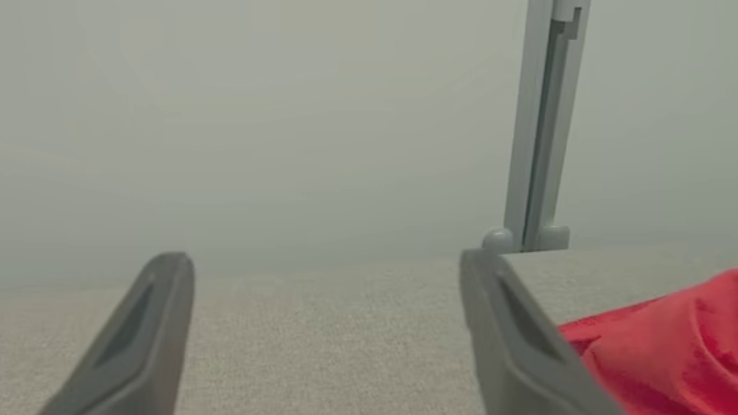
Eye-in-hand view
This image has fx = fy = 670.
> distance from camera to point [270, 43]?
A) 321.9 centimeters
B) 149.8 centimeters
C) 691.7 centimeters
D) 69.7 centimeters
D)
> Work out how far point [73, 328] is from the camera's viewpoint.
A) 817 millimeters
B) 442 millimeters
B)
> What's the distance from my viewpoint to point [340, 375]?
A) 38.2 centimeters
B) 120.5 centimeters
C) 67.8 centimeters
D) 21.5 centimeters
A)
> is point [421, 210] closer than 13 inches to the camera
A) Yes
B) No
B)
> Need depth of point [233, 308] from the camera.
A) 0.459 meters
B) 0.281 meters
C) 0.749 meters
A)
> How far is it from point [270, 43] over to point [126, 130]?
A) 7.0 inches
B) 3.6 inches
A)
